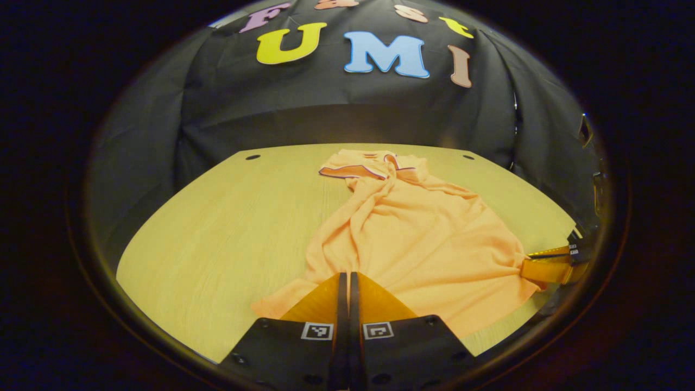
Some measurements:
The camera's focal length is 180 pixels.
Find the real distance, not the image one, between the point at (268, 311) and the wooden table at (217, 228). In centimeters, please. 19.9 centimeters
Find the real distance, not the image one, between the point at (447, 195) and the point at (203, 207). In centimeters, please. 52.0 centimeters
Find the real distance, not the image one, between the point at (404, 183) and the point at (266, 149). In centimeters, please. 63.0 centimeters
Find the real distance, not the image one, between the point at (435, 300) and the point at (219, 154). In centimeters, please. 106.2 centimeters
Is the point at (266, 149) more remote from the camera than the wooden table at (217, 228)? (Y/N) Y
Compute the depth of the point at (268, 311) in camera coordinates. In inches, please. 4.7 inches
